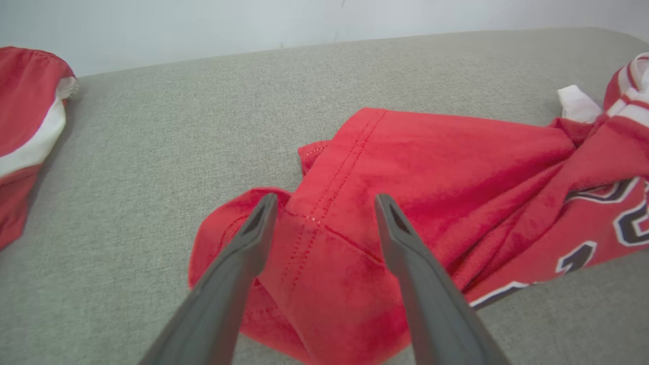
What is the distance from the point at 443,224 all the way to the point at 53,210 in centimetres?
23.7

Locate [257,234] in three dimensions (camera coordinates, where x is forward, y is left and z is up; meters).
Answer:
(0.081, 0.021, -0.019)

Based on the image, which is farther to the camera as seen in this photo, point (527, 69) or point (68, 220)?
point (527, 69)

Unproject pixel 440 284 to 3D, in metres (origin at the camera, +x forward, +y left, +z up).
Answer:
(0.062, -0.030, -0.028)

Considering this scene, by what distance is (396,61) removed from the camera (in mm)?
263

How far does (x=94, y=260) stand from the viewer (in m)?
0.133

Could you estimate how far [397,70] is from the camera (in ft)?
0.820

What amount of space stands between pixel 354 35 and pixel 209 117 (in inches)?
15.08

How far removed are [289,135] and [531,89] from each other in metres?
0.236

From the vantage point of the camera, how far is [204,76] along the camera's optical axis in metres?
0.251

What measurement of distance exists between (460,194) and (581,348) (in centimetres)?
9.9

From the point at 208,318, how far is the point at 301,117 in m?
0.164

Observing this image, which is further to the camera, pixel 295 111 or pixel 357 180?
pixel 295 111

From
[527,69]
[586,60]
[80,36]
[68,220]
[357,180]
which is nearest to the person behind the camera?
[357,180]

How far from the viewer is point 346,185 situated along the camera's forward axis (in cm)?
12.4

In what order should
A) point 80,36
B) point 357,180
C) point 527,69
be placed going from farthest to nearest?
1. point 80,36
2. point 527,69
3. point 357,180

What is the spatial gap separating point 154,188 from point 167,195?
0.012 metres

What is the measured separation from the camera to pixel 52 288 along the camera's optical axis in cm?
12.4

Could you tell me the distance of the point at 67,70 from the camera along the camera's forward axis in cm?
21.5

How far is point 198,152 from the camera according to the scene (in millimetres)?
178

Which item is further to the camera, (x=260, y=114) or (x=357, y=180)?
(x=260, y=114)

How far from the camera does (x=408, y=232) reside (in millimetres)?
81

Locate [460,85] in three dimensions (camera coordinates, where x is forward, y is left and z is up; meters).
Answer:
(0.230, -0.131, 0.084)
